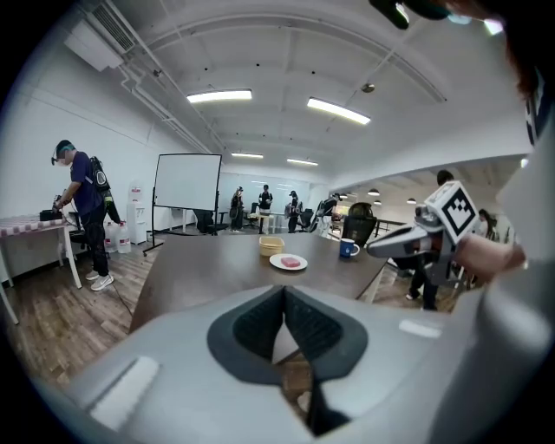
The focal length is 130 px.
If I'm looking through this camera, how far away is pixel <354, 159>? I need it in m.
4.866 meters
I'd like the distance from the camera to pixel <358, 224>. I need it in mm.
1253 millimeters
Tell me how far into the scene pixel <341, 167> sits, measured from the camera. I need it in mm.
5811 millimeters
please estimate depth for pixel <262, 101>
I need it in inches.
116.0 inches
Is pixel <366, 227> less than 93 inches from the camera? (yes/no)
yes
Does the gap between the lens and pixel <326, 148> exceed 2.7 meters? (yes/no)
yes
